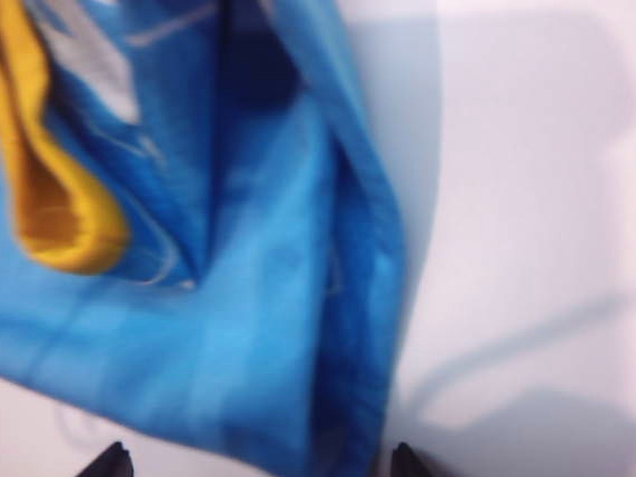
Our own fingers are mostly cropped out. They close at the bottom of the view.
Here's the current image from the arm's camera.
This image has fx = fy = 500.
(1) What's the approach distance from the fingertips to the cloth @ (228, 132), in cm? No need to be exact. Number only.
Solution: 6
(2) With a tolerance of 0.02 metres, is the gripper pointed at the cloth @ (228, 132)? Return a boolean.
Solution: False
